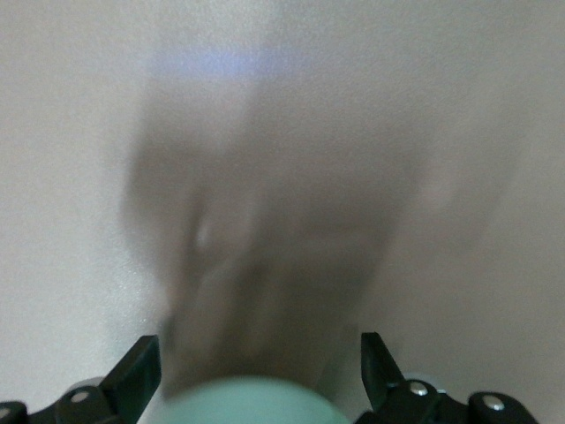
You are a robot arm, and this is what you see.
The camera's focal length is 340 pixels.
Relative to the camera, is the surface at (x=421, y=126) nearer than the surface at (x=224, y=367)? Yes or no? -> Yes.
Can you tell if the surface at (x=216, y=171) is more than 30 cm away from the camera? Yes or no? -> No.
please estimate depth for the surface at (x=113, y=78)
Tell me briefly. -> It's 12 cm away.
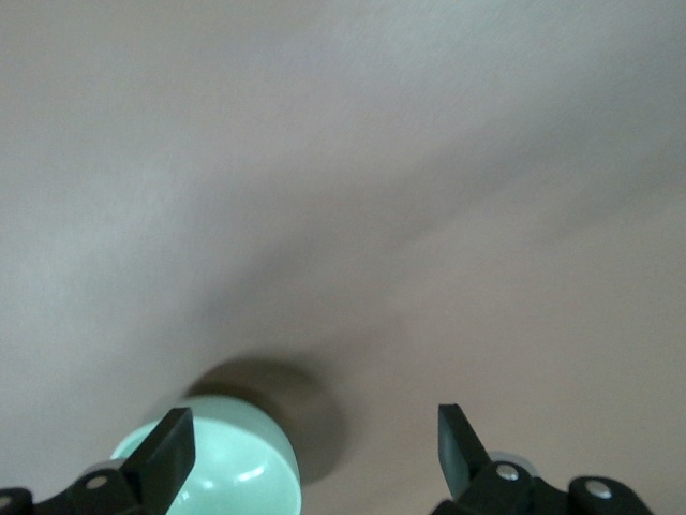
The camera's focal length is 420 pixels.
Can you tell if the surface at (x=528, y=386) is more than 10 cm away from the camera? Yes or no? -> Yes.
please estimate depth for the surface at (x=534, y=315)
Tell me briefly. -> It's 29 cm away.
